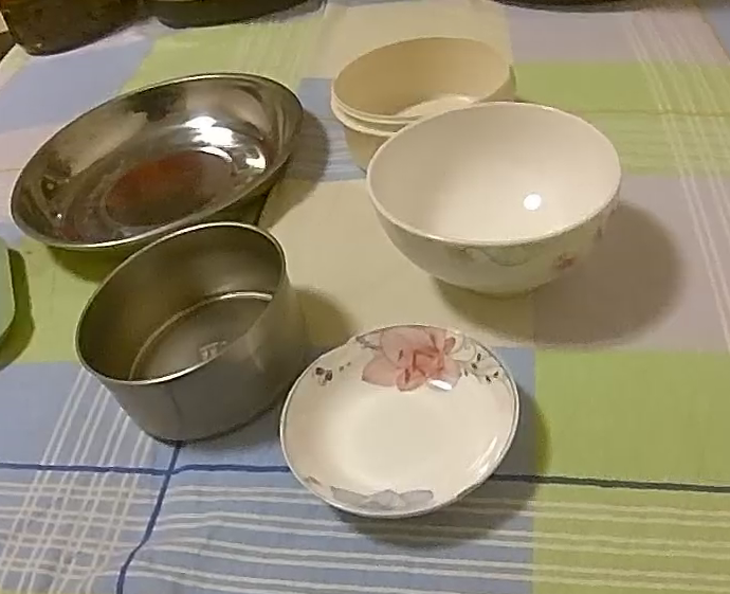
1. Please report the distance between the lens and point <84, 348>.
377mm
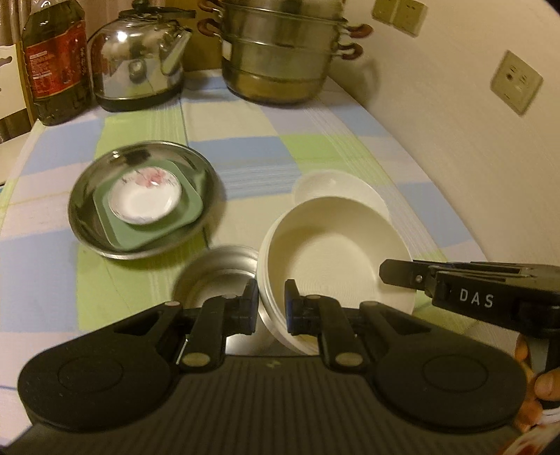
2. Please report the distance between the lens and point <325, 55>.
472mm
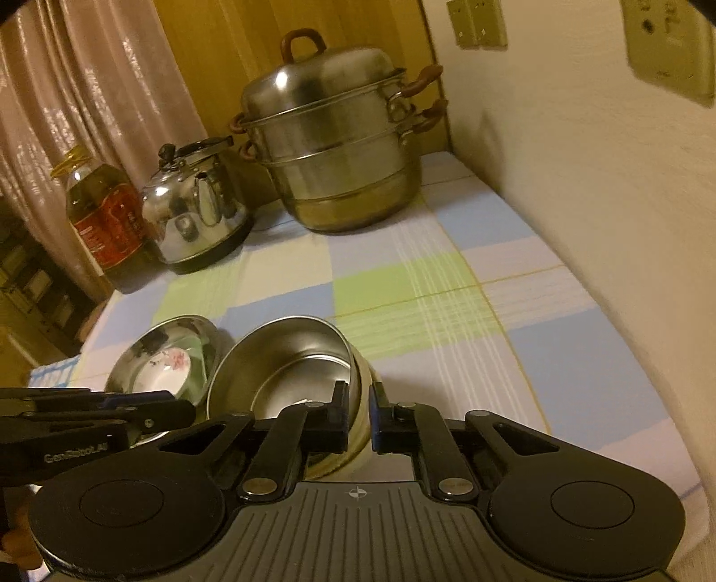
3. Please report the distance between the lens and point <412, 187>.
519mm
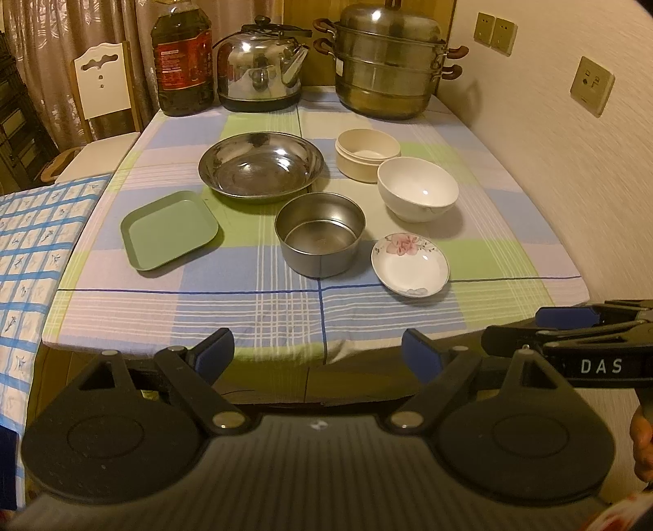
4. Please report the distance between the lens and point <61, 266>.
675mm
